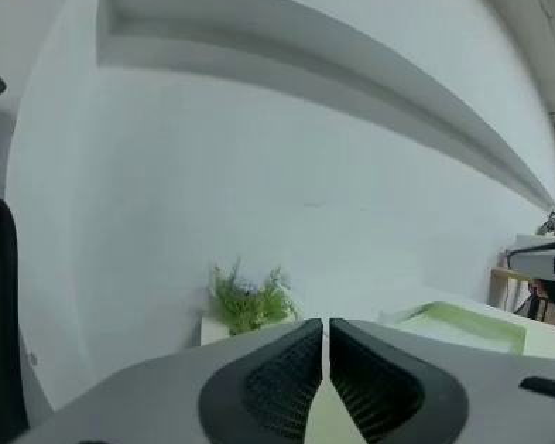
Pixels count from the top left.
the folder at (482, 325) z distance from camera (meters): 0.314
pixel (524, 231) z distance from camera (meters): 1.222
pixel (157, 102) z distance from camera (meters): 0.439
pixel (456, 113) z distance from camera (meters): 0.603
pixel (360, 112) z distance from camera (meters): 0.583
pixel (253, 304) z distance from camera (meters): 0.429
